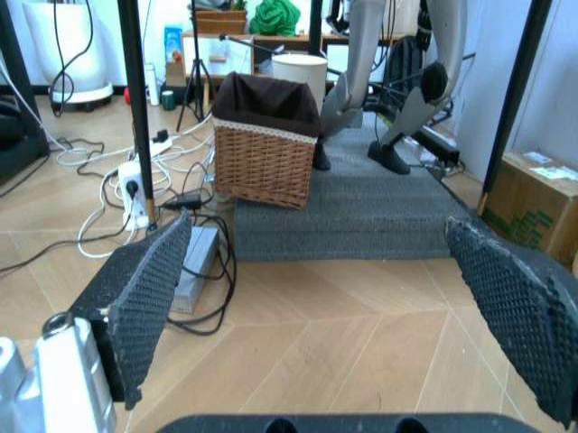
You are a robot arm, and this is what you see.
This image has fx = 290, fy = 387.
Tell me how far into the scene the point at (358, 33) sits, measured from the camera. In inches, please. Return JSON.
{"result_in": 34.6}
Tell me how far into the scene the point at (175, 374) sits, measured from the camera. In inches, please. Return JSON.
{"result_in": 25.3}
Tell me how far into the scene the point at (228, 51) sits, measured from the camera. In inches, please. Return JSON.
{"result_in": 81.1}
Tell me how far into the scene the point at (397, 284) sits, measured from the camera. In inches, please. Return JSON.
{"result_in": 34.7}
